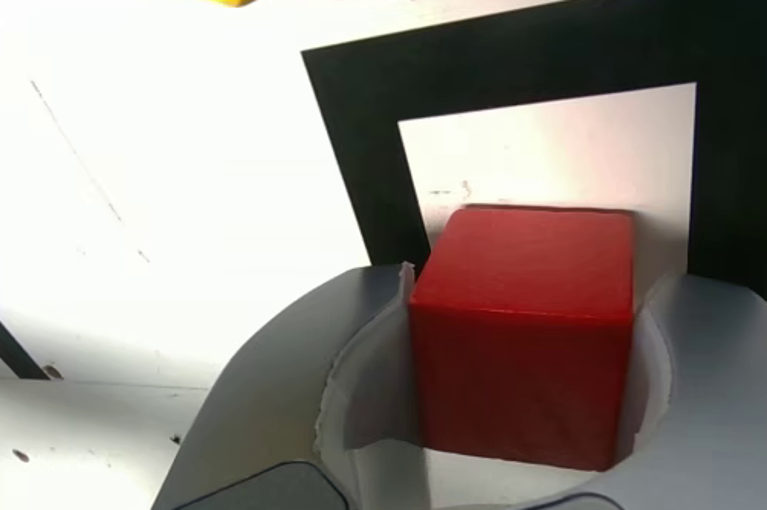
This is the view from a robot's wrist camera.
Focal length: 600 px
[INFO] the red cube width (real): 0.04 m.
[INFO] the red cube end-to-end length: 0.05 m.
